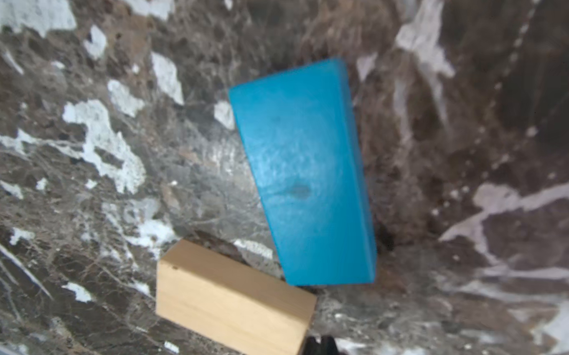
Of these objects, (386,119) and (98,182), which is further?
(98,182)

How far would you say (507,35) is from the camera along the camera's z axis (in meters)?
0.06

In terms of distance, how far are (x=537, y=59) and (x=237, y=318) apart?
11.8 centimetres

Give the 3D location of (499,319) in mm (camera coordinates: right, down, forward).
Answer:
(76, 47, 88)

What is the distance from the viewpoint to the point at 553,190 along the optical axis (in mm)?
70

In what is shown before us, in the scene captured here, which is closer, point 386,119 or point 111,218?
point 386,119

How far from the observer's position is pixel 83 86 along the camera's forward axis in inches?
4.33

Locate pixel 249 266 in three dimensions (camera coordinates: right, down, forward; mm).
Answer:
(-14, 34, 115)

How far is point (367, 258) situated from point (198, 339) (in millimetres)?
108

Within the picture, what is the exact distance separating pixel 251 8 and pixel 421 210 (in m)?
0.07

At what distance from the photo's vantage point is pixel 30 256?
0.16 meters

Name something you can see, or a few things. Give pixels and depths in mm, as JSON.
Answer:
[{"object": "teal rectangular block", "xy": [306, 172], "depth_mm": 78}]

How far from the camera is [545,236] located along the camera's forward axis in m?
0.07

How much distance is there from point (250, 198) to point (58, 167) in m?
0.09

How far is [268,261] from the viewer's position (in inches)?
4.38

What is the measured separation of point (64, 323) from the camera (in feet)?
0.58

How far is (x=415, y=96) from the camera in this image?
7.5cm
